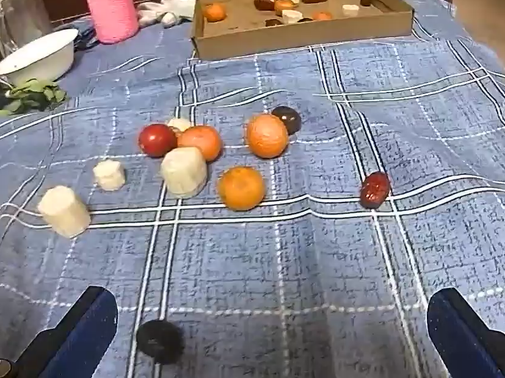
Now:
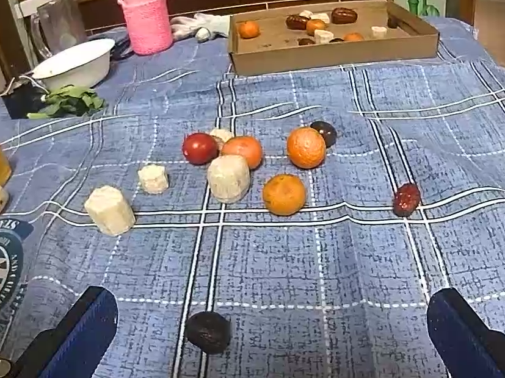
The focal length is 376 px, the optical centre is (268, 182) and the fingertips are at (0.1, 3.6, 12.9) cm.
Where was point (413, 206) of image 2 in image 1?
[382, 197]
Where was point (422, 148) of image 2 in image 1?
[393, 133]
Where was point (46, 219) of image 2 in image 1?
[4, 223]
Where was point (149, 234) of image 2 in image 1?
[104, 235]
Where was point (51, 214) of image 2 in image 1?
[9, 217]
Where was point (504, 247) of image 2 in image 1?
[483, 242]
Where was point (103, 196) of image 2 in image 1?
[56, 196]
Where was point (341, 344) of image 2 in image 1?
[300, 354]
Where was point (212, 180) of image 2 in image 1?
[165, 174]
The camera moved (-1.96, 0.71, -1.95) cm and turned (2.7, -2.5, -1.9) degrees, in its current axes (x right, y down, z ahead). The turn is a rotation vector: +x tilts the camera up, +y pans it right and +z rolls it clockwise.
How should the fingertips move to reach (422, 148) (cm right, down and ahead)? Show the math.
In image 1: (393, 133)
Lens distortion: too large to triangulate
Estimated depth ~ 30.1 cm
Right of the camera ~ 13.2 cm
Down from the camera ~ -2.9 cm
From the fingertips = (right, down, depth) - fingertips = (13.2, -2.9, 30.1) - (0.1, 3.6, 12.9) = (13.1, -6.5, 17.2) cm
Between the fingers? no
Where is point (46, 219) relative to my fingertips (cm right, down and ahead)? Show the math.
In image 1: (4, 223)
Lens distortion: too large to triangulate
Estimated depth ~ 28.8 cm
Right of the camera ~ -19.5 cm
Down from the camera ~ 3.3 cm
From the fingertips = (right, down, depth) - fingertips = (-19.5, 3.3, 28.8) - (0.1, 3.6, 12.9) = (-19.6, -0.3, 15.9) cm
Between the fingers? no
